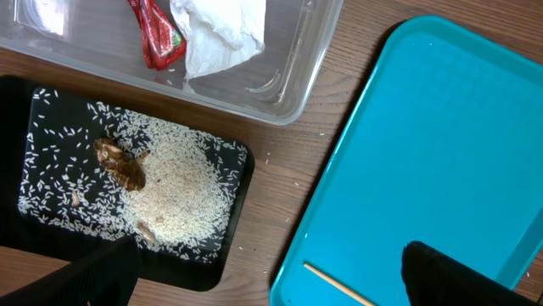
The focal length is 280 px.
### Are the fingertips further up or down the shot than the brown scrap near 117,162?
Down

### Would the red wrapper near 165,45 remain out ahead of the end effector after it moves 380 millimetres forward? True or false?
False

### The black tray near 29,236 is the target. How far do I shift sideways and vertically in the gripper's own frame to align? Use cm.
Left 29.3 centimetres and down 16.2 centimetres

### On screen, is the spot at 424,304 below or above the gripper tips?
Below

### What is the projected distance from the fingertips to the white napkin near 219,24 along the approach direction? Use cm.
Approx. 22.1 centimetres

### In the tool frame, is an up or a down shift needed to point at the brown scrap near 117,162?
Down

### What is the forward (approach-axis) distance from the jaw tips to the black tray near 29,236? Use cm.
Approx. 18.0 centimetres

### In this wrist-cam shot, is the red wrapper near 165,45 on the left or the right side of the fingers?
Left

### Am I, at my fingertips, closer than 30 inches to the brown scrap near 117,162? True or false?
True

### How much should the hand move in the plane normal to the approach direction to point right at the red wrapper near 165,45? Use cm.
Left 10.8 centimetres and up 4.8 centimetres

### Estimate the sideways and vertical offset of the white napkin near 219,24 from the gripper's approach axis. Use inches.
Left 2.0 inches and up 2.7 inches

